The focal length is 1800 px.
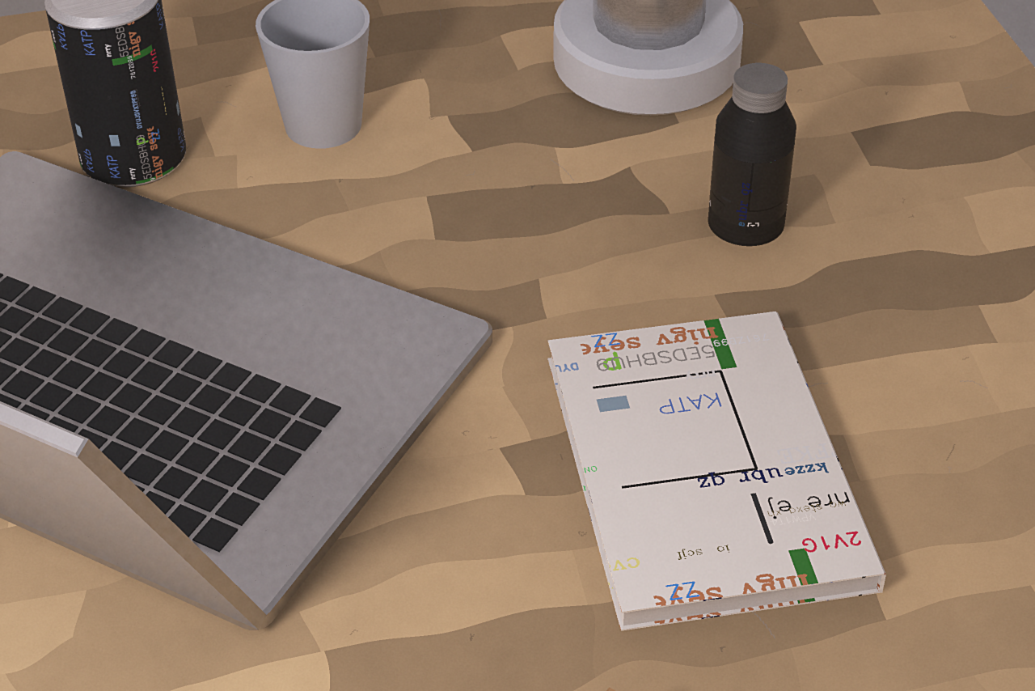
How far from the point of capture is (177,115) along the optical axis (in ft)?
3.603

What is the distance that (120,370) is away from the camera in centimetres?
97.0

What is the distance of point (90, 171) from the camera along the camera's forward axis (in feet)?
3.616

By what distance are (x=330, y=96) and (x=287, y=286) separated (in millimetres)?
144

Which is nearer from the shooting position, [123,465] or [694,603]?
[694,603]

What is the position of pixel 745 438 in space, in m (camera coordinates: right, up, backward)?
(0.117, -0.048, -0.927)

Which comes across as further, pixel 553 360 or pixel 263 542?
pixel 553 360

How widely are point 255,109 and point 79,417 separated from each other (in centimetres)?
29.5

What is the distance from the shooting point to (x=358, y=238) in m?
1.068

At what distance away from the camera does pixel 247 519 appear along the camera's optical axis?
35.17 inches

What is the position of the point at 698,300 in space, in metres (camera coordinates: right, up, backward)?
(0.103, 0.026, -1.026)

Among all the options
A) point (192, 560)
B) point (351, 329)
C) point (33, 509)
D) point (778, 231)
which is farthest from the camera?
point (778, 231)

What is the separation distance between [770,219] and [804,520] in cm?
22.8

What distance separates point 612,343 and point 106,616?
304mm

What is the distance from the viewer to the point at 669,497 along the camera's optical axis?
2.947 feet

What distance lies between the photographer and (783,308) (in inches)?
40.16

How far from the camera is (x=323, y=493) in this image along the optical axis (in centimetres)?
90.5
